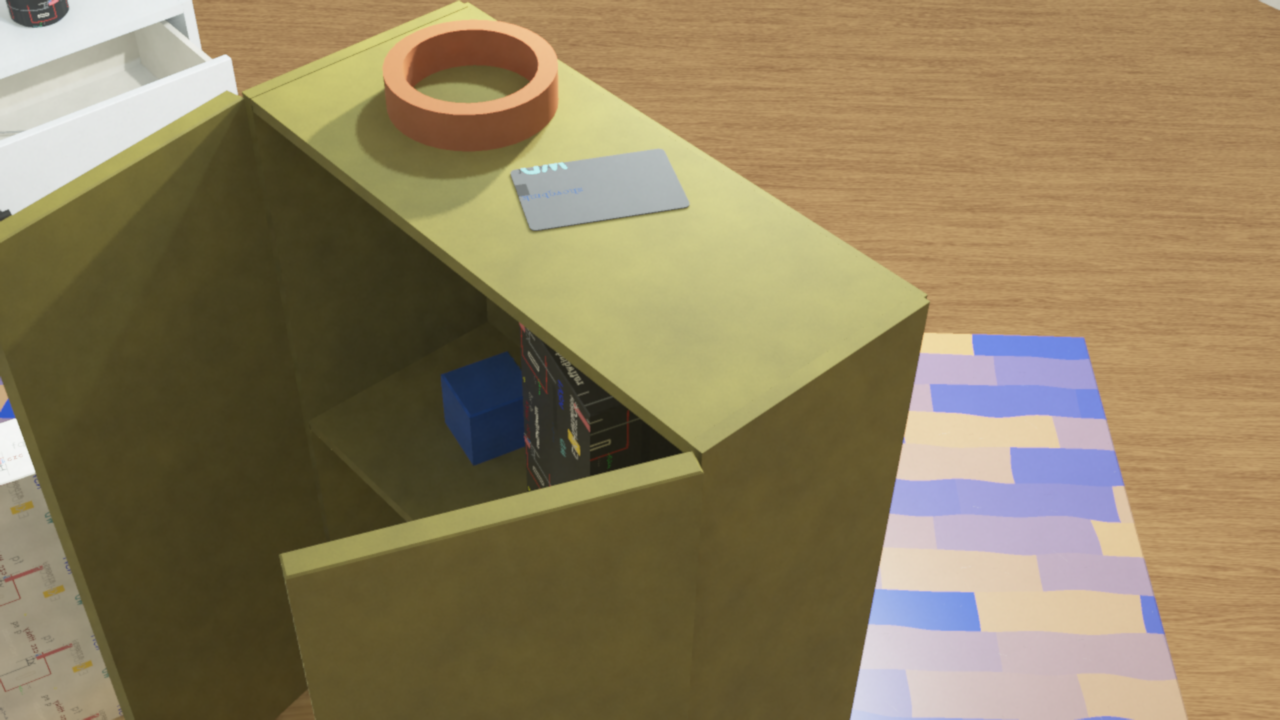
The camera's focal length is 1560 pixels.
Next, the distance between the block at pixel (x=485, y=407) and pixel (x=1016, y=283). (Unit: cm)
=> The distance is about 205.7 cm.
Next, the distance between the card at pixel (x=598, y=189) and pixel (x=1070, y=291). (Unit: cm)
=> The distance is about 221.1 cm.
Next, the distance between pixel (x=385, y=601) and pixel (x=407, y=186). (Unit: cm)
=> The distance is about 25.5 cm.
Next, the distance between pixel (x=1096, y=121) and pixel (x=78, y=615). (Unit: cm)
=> The distance is about 265.9 cm.
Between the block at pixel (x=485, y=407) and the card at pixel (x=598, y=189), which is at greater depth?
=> the block
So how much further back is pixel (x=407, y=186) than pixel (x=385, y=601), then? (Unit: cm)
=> Just about 16.3 cm.
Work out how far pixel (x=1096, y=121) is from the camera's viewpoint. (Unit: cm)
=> Estimated at 329.0 cm.
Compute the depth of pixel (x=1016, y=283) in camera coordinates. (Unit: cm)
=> I'd estimate 289.6 cm.
